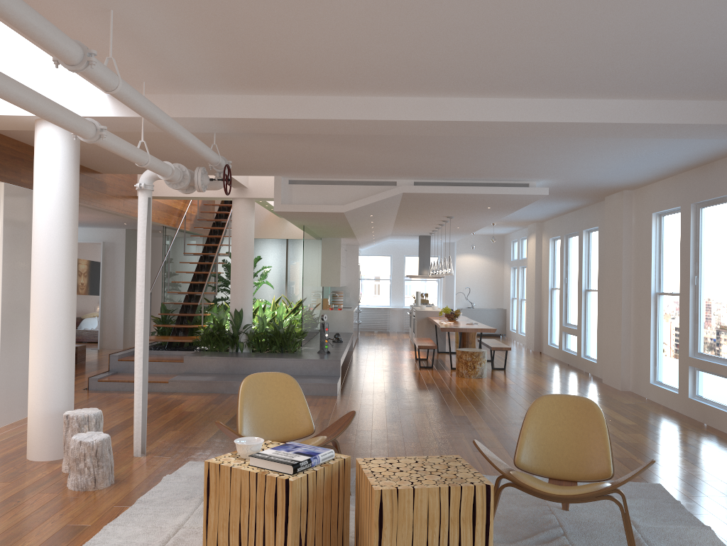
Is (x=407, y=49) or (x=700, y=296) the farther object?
(x=700, y=296)

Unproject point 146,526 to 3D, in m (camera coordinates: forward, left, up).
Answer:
(3.57, 1.23, -1.43)

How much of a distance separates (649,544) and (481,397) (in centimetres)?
436

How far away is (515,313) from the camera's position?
15.9 meters

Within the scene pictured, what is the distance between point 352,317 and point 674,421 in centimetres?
702

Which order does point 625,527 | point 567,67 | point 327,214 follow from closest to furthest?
point 625,527
point 567,67
point 327,214

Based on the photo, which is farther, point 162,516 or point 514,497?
point 514,497

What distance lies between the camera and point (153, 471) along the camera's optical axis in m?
4.60

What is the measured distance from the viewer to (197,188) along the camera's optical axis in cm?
529

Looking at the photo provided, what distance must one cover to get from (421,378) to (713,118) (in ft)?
18.4

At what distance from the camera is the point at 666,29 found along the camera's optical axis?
3376mm

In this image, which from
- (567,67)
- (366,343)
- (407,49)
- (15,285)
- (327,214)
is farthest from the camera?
(366,343)

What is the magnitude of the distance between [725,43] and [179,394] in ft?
21.4

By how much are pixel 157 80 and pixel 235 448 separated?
9.73 ft

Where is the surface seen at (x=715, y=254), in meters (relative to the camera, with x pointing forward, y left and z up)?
(6.55, -3.66, 0.19)

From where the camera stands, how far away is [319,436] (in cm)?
434

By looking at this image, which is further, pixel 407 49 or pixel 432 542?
pixel 407 49

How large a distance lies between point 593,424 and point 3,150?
18.1ft

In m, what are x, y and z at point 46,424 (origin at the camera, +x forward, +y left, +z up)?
(4.82, 2.43, -1.16)

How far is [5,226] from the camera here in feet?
19.3

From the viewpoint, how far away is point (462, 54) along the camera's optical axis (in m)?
3.80

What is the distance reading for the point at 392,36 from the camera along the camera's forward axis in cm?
354

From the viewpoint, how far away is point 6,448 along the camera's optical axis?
5.15m
